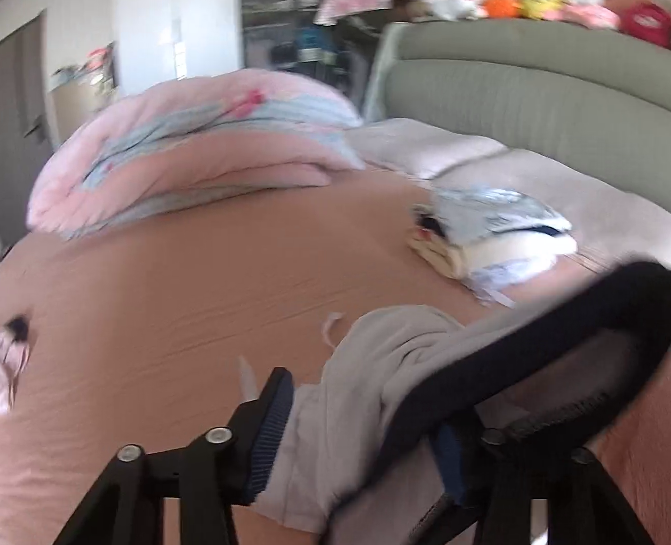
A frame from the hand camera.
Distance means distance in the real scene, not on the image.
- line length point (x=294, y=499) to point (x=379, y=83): 1684 mm.
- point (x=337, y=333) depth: 370 mm.
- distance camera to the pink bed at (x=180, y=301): 440 mm.
